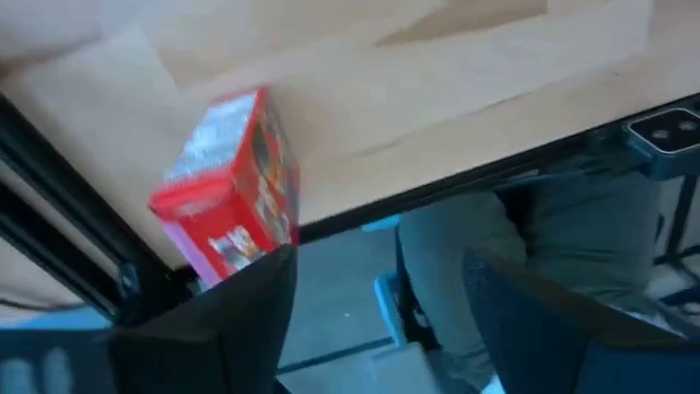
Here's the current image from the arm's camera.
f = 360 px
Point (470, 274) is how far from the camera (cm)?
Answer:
9.9 cm
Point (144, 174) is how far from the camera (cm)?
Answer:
27.4 cm
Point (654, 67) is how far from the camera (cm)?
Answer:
26.0 cm
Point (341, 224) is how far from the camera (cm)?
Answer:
32.1 cm
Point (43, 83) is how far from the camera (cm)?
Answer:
22.9 cm
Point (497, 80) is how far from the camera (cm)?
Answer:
25.5 cm
